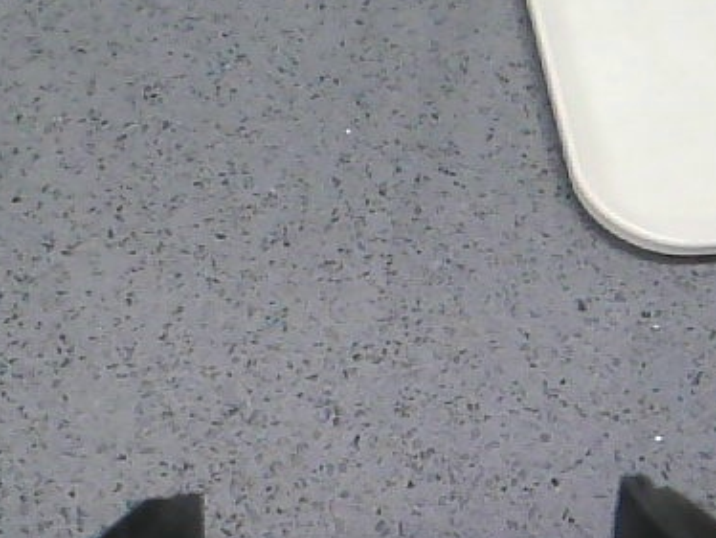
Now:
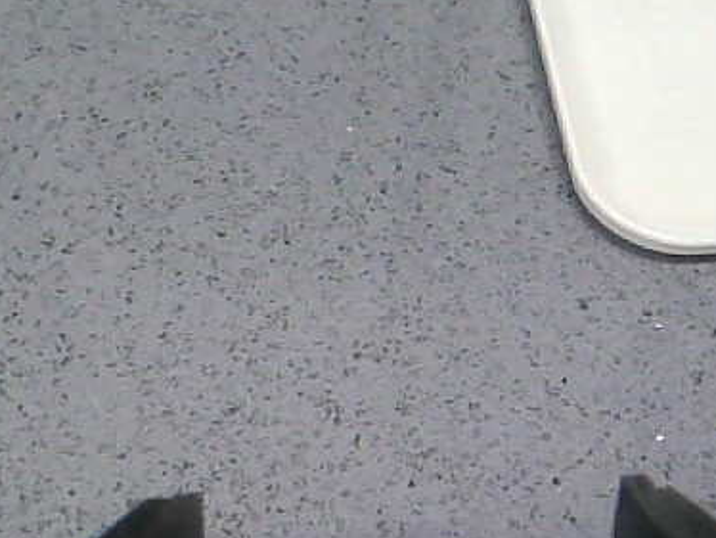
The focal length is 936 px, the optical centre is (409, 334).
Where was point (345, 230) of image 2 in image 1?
[344, 232]
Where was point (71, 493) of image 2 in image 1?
[71, 494]
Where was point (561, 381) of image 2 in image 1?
[560, 382]
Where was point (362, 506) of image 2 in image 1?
[362, 507]
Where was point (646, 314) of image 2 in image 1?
[644, 316]
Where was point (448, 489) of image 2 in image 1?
[447, 489]
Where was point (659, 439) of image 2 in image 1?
[657, 440]
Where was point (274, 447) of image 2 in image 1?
[274, 447]
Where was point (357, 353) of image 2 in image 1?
[356, 354]
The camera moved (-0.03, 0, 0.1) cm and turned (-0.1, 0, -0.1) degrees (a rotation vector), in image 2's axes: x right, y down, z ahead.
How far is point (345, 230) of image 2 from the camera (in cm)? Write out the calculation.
In image 1: (344, 232)
Lens distortion: small
Corrected for the turn = (344, 232) rotated by (0.1, 0, 0.1) degrees = (344, 230)
Parallax in x = 344 - 345 = -1 px, too small to triangulate
Depth ≈ 29.6 cm
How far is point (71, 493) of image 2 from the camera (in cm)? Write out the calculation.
In image 1: (71, 494)
Lens distortion: small
Corrected for the turn = (71, 494) rotated by (0.1, 0, 0.1) degrees = (71, 492)
Parallax in y = 492 - 493 = -1 px, too small to triangulate
Depth ≈ 24.7 cm
